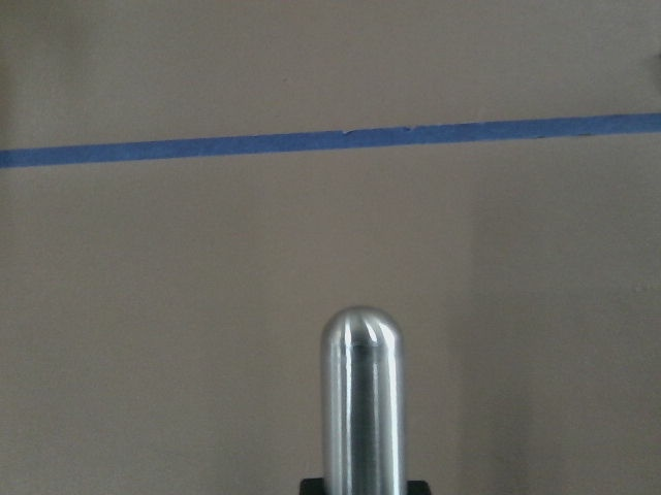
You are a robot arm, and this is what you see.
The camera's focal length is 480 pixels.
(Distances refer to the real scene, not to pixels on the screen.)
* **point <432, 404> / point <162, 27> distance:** 237mm
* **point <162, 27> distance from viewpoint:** 254mm
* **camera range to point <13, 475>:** 236mm
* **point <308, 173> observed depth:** 243mm
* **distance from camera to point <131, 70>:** 253mm
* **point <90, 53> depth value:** 255mm
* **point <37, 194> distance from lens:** 249mm
